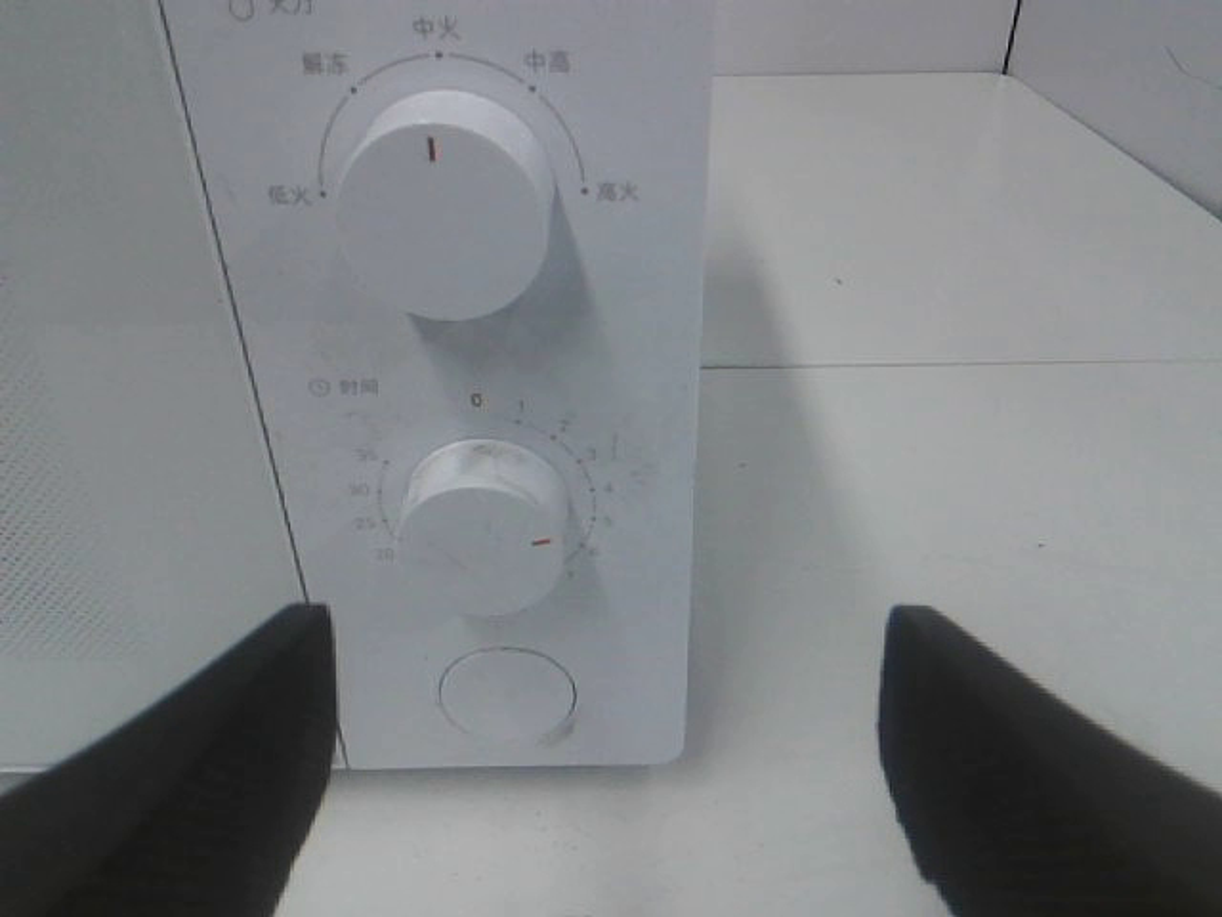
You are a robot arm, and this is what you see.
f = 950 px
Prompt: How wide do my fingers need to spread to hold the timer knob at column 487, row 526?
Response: About 3.5 centimetres, judging by the image.

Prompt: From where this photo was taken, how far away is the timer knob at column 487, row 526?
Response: Approximately 19.9 centimetres.

